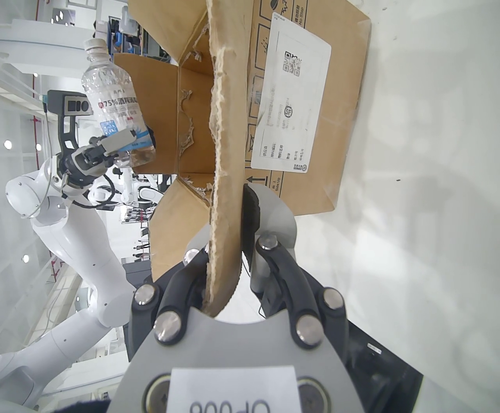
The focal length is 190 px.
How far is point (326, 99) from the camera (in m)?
0.190
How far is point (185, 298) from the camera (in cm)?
6.8
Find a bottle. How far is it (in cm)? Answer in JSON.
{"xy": [108, 86], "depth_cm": 25.2}
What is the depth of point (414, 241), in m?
0.174
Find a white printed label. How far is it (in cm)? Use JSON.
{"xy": [297, 59], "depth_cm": 16.0}
